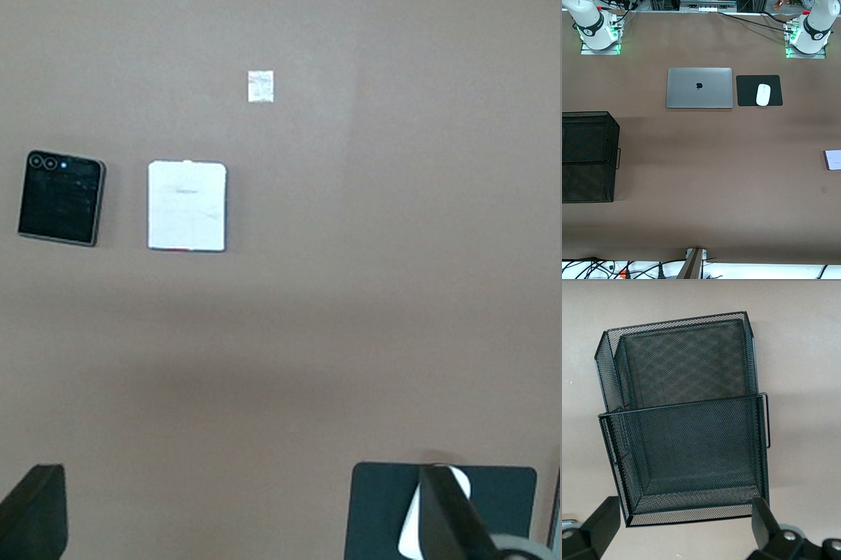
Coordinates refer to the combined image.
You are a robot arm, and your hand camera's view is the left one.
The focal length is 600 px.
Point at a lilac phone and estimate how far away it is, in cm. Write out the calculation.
Position in the image: (189, 206)
Edges: (186, 161), (186, 250)
Size in the image = 250 - 161 = 89 px
Real size ≈ 8.7 cm
Depth = focal length * real size / size in the image = 600 * 8.7 / 89 = 58.7 cm
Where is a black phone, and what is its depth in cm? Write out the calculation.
Position in the image: (63, 199)
Edges: (55, 242), (68, 156)
Size in the image = sqrt((68 - 55)^2 + (242 - 156)^2) = 87 px
Real size ≈ 8.3 cm
Depth = focal length * real size / size in the image = 600 * 8.3 / 87 = 57.2 cm
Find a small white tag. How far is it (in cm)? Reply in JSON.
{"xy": [262, 85], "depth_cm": 58.1}
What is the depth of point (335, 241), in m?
0.607
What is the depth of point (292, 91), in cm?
58.3
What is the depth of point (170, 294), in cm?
60.4
